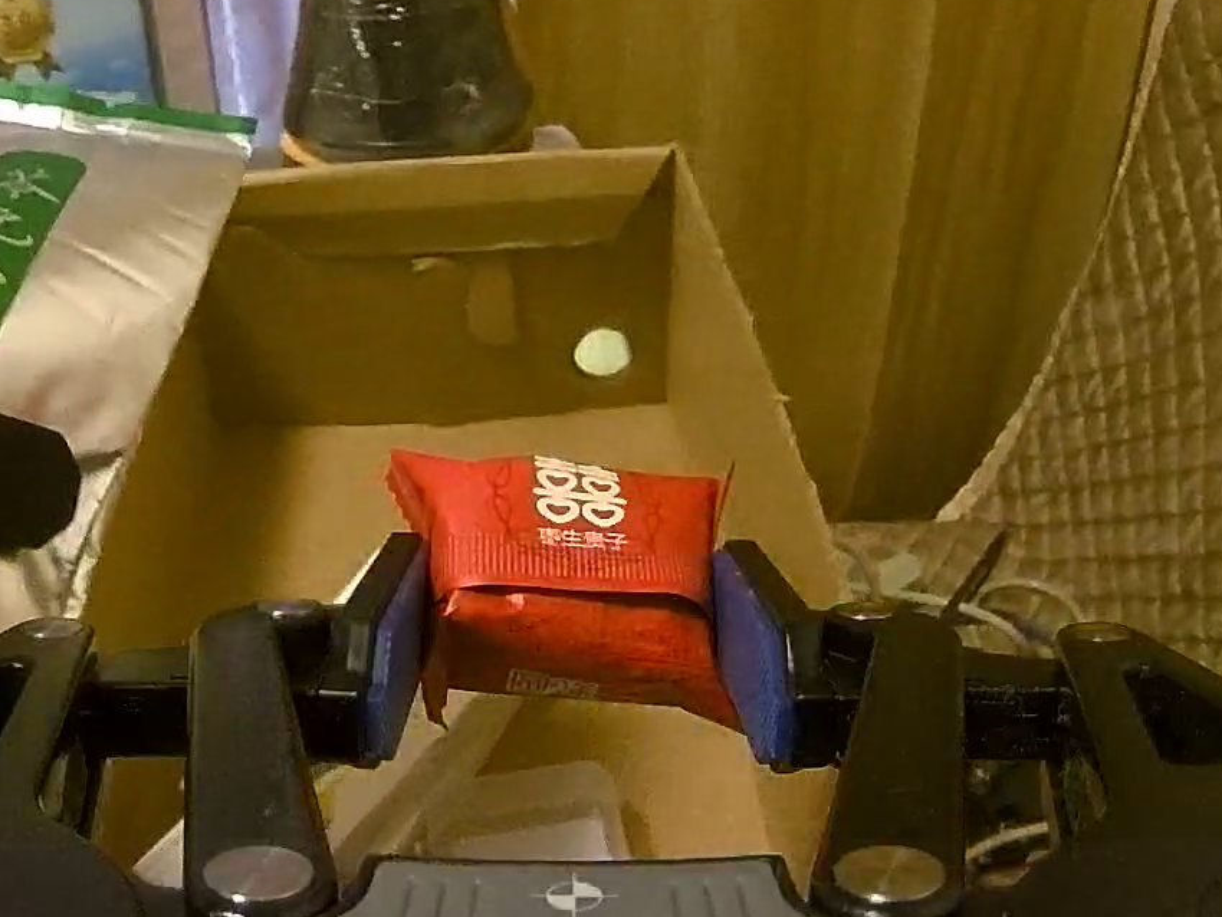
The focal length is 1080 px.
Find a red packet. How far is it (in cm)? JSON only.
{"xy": [571, 579], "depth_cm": 13.4}
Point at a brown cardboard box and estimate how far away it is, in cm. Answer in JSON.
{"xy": [378, 306], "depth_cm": 44.4}
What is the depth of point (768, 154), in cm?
78.4
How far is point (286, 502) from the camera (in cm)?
44.1
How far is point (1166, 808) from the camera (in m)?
0.056
